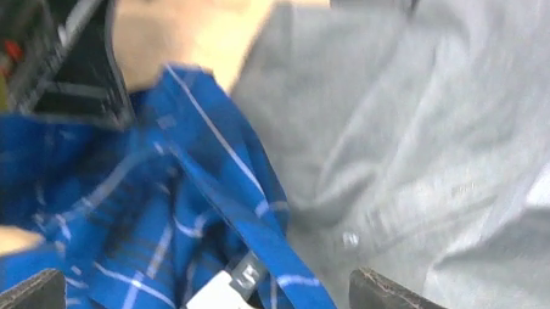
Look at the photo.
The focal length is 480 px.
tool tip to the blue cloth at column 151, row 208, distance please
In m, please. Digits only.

0.210

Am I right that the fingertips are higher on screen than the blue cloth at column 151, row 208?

no

